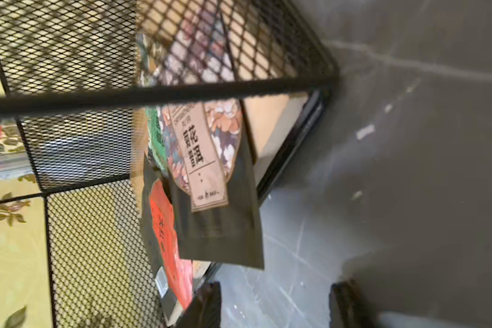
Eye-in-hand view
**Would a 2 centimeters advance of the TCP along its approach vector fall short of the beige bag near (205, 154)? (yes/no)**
Yes

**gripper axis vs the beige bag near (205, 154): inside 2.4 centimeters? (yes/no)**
No

